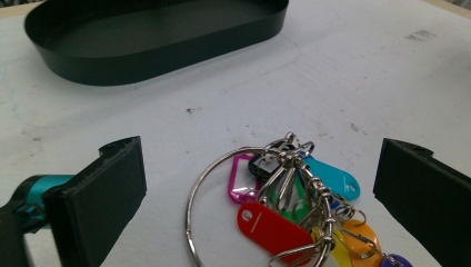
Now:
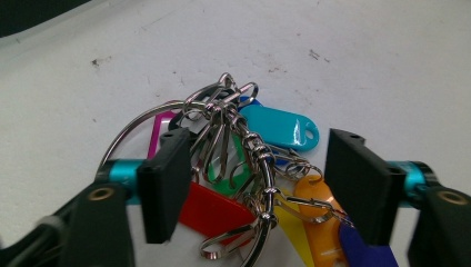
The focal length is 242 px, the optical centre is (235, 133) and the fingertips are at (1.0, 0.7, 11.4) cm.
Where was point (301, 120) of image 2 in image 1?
[346, 176]
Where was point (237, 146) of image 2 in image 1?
[298, 187]
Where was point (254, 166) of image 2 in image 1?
[315, 202]
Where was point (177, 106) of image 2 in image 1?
[251, 151]
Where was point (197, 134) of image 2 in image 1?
[270, 173]
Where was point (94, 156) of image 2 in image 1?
[187, 179]
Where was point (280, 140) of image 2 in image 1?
[331, 188]
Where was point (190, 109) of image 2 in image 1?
[266, 154]
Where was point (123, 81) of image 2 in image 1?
[210, 127]
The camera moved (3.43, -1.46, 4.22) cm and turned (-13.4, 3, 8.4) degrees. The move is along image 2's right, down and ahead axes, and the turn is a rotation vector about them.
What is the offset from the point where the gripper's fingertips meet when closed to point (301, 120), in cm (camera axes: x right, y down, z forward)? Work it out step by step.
Same point in image 1: (346, 176)
Lens distortion: small
Without the rotation = (346, 176) rotated by (13.4, -3, -8.4) degrees = (331, 104)
Parallax in x = 331 - 301 = 30 px
Pixels from centre = 331 - 235 = 96 px
Depth = (focal length * move right - pixels from centre * move ahead) / parallax = (242 * 3.43 - 96 * 4.22) / 30 = (830.06 - 405.12) / 30 = 424.94 / 30 = 14.2 cm
Right of the camera = (x - centre x) * depth / focal length = (301 - 235) * 14.2 / 242 = 3.9 cm
Down from the camera = (y - centre y) * depth / focal length = (120 - 133) * 14.2 / 242 = -0.8 cm
Offset = (right, down, depth) - fingertips = (3.9, -0.8, 14.2) - (1.0, 0.7, 11.4) = (2.9, -1.5, 2.8) cm
Between the fingers? no
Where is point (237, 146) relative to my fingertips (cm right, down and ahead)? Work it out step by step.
Same point in image 1: (298, 187)
Lens distortion: small
Without the rotation = (298, 187) rotated by (13.4, -3, -8.4) degrees = (286, 121)
Parallax in x = 286 - 237 = 49 px
Pixels from centre = 286 - 235 = 51 px
Depth = (focal length * move right - pixels from centre * move ahead) / parallax = (242 * 3.43 - 51 * 4.22) / 49 = (830.06 - 215.22) / 49 = 614.84 / 49 = 12.5 cm
Right of the camera = (x - centre x) * depth / focal length = (237 - 235) * 12.5 / 242 = 0.1 cm
Down from the camera = (y - centre y) * depth / focal length = (146 - 133) * 12.5 / 242 = 0.7 cm
Offset = (right, down, depth) - fingertips = (0.1, 0.7, 12.5) - (1.0, 0.7, 11.4) = (-0.9, 0.0, 1.1) cm
Between the fingers? maybe
